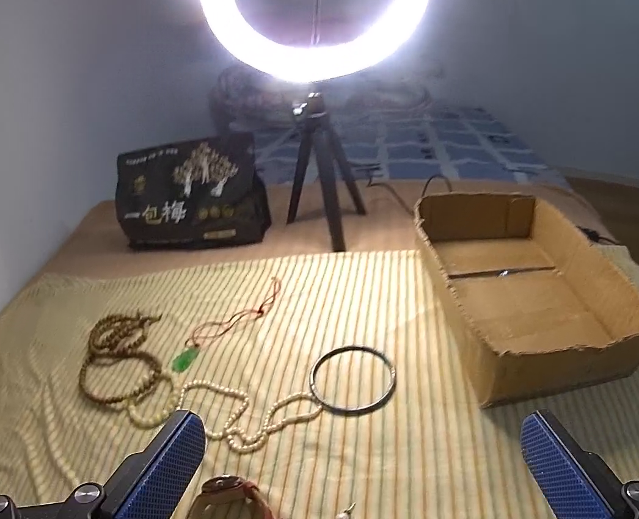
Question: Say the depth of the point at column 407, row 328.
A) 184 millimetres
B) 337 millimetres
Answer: B

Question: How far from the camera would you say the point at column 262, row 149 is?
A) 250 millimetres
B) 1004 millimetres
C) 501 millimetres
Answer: B

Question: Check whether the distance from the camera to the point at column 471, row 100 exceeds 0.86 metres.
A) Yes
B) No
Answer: A

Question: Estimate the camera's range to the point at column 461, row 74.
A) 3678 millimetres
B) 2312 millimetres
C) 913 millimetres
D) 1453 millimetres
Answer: D

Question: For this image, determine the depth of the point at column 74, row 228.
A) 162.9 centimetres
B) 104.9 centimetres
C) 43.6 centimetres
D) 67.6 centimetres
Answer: D

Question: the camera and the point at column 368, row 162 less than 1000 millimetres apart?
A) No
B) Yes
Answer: B

